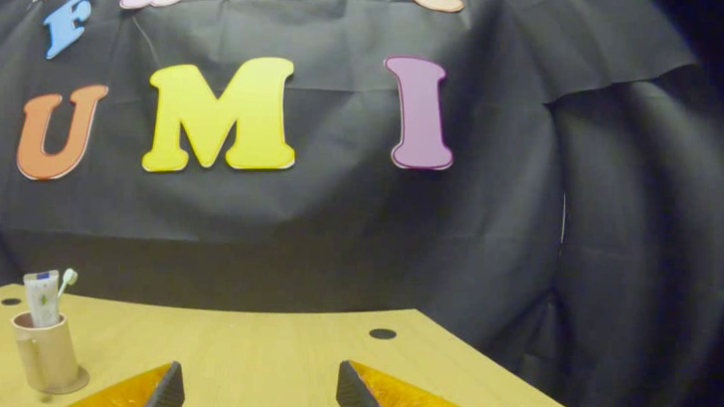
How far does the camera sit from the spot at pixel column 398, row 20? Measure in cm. Around 76 cm
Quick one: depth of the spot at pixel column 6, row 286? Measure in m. Around 0.42 m
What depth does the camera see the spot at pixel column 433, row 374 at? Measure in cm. Around 42 cm
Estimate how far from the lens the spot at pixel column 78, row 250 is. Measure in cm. Around 52 cm
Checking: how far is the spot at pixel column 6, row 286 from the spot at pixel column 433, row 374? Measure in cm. Around 108 cm
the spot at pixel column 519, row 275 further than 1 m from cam No
